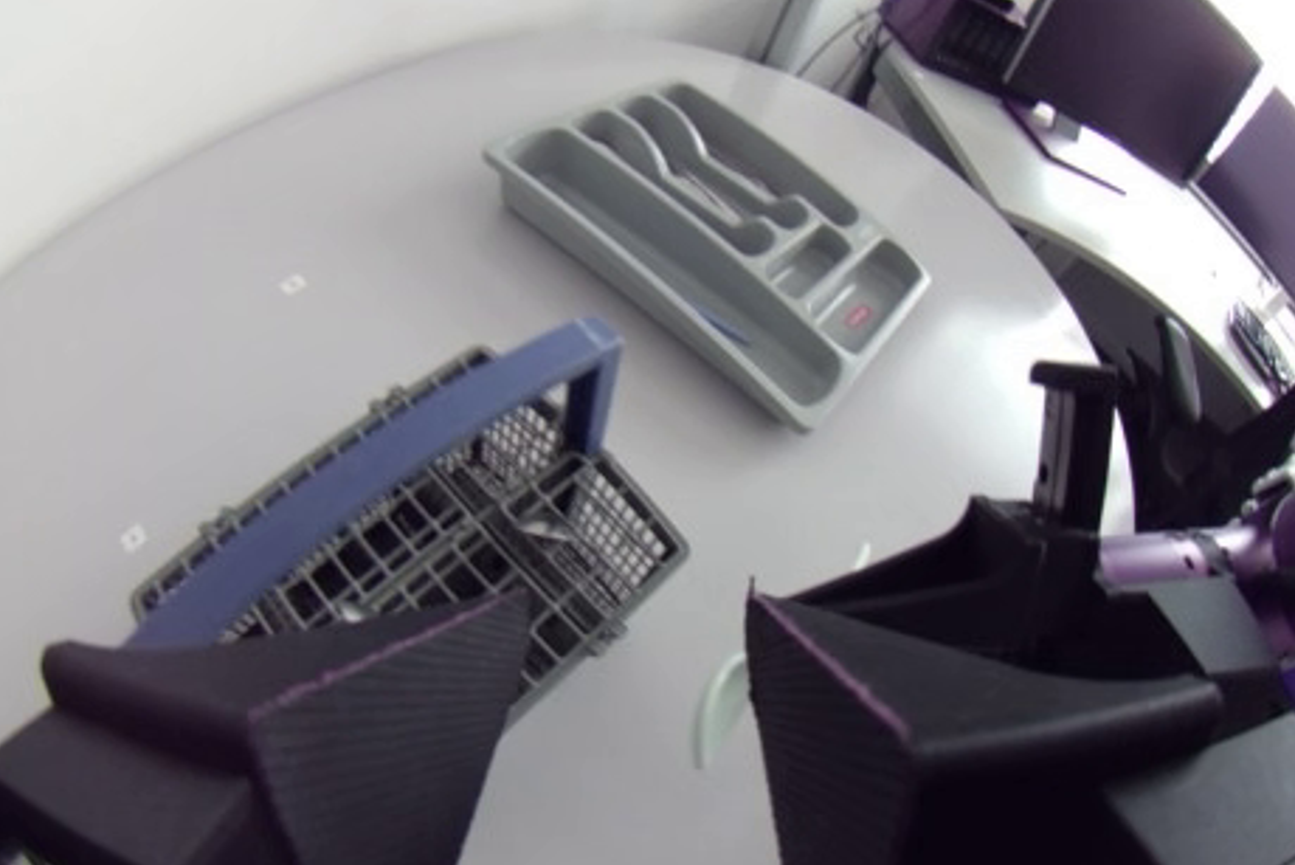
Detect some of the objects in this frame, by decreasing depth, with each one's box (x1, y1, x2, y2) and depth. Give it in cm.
1. gray cutlery tray: [484, 85, 929, 431]; 56.9 cm
2. dishwasher cutlery basket: [130, 318, 687, 696]; 27.7 cm

